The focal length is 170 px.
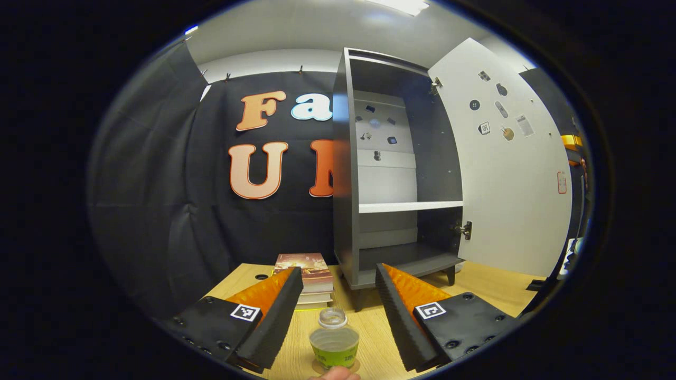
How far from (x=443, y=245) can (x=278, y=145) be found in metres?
0.852

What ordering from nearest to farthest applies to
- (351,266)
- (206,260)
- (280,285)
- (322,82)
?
(280,285)
(351,266)
(206,260)
(322,82)

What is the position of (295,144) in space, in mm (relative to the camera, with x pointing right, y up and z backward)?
(-201, 258, -767)

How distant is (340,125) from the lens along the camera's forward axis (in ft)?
1.584

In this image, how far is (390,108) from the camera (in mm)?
714

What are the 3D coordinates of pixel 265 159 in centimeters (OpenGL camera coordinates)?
(-34.6, 17.3, -74.7)

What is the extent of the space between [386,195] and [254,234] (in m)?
0.637

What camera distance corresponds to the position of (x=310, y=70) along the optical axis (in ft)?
3.036

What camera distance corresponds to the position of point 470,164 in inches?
14.78

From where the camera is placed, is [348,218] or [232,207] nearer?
[348,218]

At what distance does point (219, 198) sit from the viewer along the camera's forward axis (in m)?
0.709

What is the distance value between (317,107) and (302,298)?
98.0 cm

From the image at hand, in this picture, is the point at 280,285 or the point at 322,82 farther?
the point at 322,82

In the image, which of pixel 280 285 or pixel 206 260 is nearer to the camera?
pixel 280 285

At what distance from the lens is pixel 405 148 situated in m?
0.690

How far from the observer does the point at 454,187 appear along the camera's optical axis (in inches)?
18.02

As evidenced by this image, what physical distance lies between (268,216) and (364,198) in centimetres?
44.8

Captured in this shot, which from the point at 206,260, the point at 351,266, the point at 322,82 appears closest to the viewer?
the point at 351,266

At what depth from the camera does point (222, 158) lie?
2.377 feet

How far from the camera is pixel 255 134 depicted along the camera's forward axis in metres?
0.755

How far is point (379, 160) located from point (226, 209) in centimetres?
76.5

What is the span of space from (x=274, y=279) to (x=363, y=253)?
0.497m

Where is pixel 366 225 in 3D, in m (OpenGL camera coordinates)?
(0.111, -0.144, -0.614)
